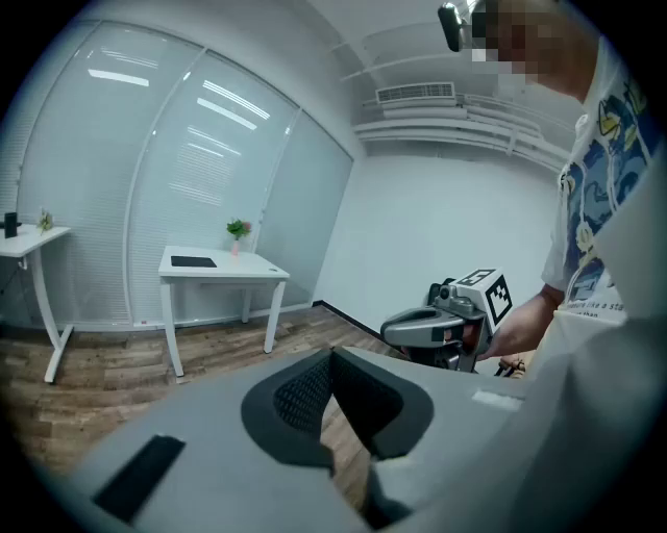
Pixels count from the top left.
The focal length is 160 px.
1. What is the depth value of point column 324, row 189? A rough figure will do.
7 ft.
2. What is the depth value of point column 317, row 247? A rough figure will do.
7 ft.
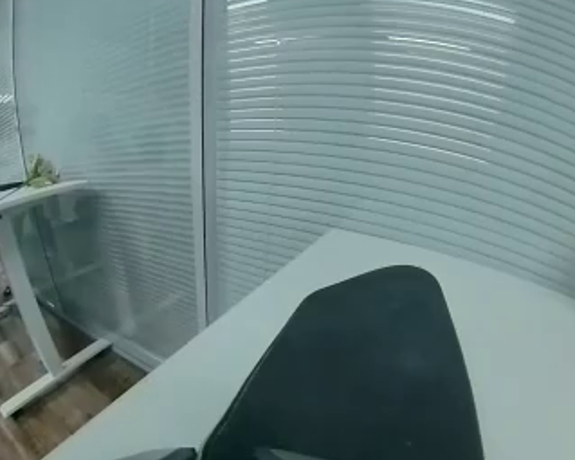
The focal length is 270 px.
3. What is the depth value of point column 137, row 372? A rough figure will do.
3 ft.
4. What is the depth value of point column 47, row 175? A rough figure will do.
3 ft.
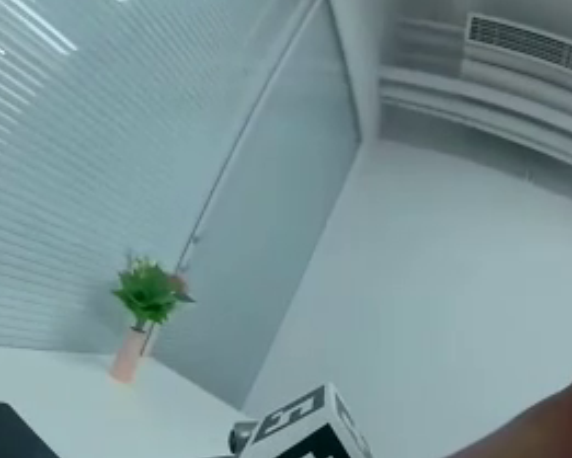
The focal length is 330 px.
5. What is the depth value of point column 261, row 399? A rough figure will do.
6 ft.
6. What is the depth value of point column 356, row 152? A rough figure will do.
8 ft.
